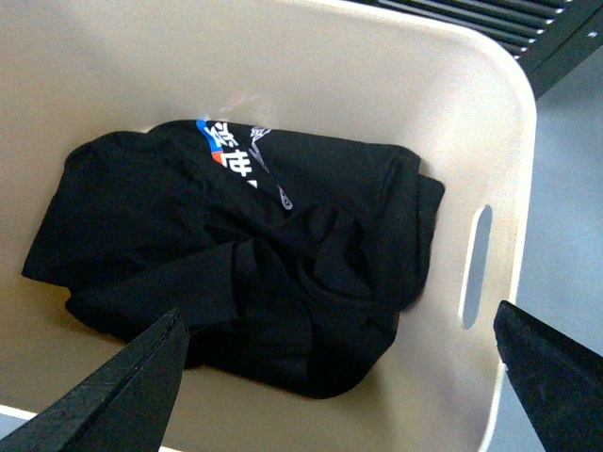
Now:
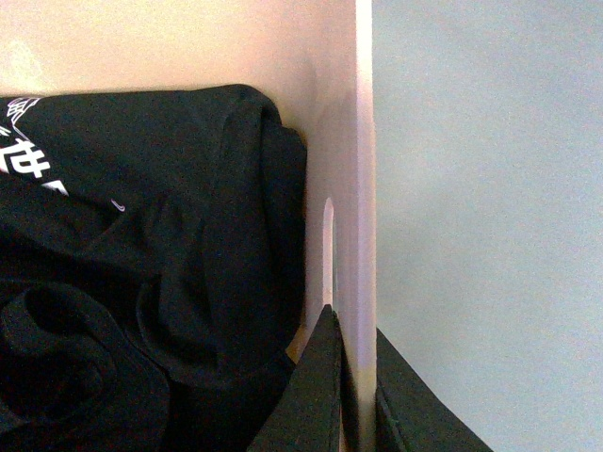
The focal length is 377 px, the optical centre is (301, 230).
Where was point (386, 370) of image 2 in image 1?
on the gripper
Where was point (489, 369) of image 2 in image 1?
hidden
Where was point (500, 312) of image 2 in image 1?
hidden
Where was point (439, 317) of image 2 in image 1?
hidden
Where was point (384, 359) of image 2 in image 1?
on the gripper
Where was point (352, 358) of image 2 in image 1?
on the gripper
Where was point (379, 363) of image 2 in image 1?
on the gripper
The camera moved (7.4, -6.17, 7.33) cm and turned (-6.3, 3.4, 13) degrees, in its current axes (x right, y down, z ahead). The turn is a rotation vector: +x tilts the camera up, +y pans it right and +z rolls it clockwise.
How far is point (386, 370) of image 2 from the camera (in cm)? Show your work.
In image 1: it moves with the camera, so can't triangulate
Estimated depth ≈ 7.2 cm
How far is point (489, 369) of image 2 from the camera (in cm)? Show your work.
In image 1: hidden, so can't triangulate
Estimated depth ≈ 34.8 cm
